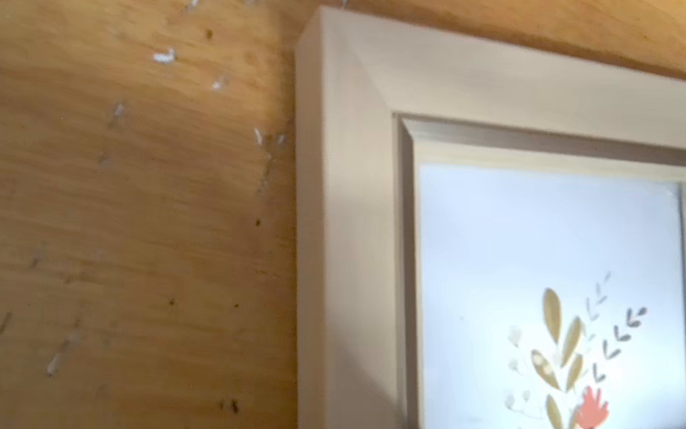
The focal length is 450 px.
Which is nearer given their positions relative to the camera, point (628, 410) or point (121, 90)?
point (121, 90)

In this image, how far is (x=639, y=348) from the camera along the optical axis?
0.12m

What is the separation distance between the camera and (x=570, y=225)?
0.12 m

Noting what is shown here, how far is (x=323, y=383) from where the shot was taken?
84 mm

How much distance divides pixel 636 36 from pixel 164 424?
0.553 feet

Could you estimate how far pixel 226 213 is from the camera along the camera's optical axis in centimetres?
9.7

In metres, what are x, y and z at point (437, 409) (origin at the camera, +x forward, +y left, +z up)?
(0.102, -0.022, -0.042)

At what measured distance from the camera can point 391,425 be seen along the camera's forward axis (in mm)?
86

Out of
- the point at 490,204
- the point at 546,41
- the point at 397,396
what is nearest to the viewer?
the point at 397,396

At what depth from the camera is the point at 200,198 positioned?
0.10 m

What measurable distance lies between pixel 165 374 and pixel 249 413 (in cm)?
1.9

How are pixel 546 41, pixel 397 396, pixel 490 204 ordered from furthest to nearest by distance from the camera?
pixel 546 41
pixel 490 204
pixel 397 396

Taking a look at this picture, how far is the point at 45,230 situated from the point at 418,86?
78 millimetres

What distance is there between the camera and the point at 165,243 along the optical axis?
0.09 metres

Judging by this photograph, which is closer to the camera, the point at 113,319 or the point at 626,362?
the point at 113,319

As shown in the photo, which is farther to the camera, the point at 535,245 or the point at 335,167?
the point at 535,245

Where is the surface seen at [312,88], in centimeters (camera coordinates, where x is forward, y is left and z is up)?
(9.4, 0.6, 2.4)

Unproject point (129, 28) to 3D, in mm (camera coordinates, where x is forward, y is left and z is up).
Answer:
(94, 43, 35)

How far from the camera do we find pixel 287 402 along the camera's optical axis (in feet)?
0.32

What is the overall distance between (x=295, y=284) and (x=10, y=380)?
0.06 meters

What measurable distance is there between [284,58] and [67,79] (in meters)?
0.04

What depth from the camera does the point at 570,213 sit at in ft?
0.39

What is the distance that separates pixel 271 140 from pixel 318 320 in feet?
0.13
